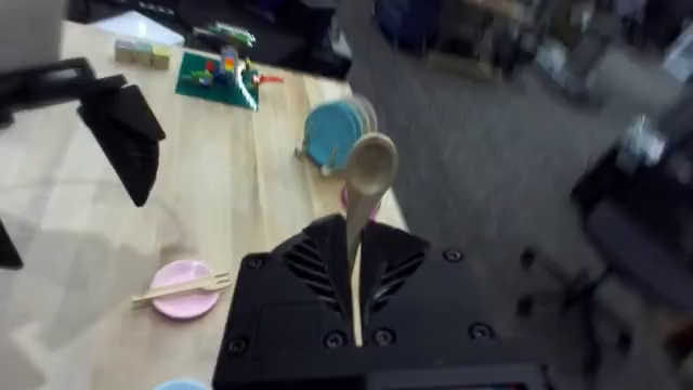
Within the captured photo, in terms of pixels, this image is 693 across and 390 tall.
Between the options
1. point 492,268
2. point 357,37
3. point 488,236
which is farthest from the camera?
point 357,37

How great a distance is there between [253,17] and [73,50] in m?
1.180

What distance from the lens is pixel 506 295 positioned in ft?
6.613

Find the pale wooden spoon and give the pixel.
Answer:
(364, 206)

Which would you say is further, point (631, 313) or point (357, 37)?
point (357, 37)

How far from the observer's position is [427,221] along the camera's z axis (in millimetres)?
2181

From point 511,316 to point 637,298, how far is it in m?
1.121

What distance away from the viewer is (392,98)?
3061 millimetres

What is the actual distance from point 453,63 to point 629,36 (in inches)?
89.63

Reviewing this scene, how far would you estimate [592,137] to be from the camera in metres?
4.179

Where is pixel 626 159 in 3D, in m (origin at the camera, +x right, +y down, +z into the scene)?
(1.733, -0.187, 2.491)

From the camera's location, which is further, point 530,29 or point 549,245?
point 530,29

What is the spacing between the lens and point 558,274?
2.155 m

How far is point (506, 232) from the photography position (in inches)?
93.89

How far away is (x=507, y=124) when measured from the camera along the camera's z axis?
357.7 centimetres

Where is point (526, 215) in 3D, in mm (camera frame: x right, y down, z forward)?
(1155, 169, 2607)

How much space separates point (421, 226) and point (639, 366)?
131.7cm

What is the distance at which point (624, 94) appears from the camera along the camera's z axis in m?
5.042
